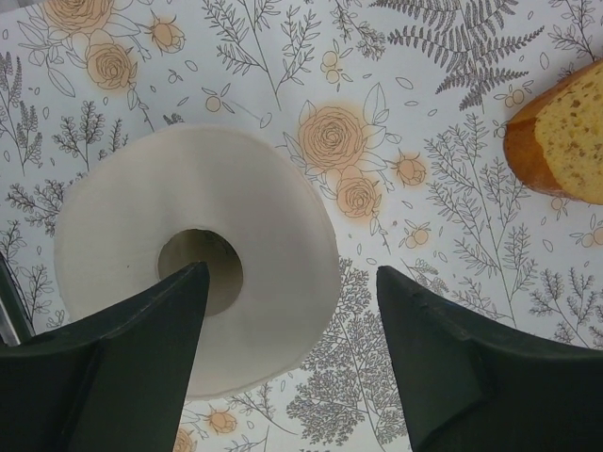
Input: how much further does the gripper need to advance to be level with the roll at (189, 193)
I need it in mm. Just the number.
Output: 15
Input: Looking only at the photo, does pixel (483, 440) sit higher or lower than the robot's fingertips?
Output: lower
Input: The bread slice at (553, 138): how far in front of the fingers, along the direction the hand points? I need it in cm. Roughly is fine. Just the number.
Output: 10
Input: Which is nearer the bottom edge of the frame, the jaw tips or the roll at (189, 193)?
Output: the jaw tips
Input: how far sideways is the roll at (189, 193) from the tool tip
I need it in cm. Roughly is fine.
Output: 4 to the left
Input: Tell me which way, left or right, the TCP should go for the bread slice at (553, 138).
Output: right
